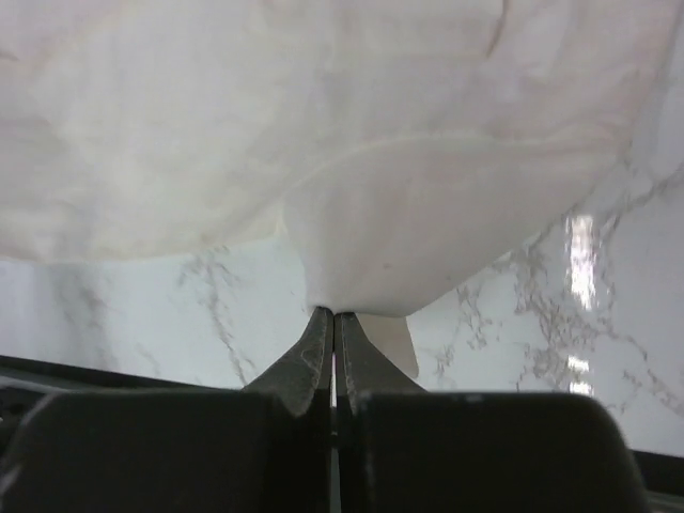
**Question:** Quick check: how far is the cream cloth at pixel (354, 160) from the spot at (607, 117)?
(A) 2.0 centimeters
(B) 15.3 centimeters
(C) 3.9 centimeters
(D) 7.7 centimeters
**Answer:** B

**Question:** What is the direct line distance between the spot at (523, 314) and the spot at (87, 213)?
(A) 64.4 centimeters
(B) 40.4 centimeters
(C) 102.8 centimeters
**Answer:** B

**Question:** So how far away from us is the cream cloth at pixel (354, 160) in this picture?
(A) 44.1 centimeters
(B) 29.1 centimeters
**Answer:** B

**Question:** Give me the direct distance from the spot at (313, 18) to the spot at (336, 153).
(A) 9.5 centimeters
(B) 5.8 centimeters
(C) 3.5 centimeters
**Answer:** A

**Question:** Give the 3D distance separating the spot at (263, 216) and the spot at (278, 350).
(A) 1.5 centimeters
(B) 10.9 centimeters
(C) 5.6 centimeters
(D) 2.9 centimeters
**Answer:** B

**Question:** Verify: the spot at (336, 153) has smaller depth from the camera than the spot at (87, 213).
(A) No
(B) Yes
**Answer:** B

